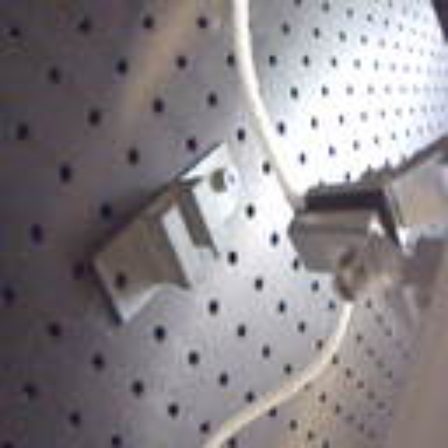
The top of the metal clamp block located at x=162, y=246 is 2.9 cm above the tabletop.
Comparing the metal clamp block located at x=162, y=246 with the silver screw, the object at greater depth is the silver screw.
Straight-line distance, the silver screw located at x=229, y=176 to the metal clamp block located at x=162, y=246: 5.5 cm.
